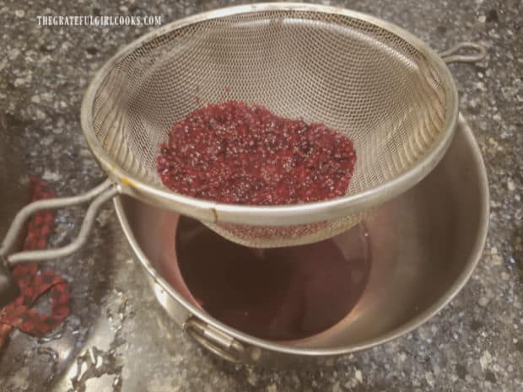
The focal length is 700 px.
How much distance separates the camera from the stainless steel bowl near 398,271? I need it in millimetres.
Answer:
about 463 millimetres
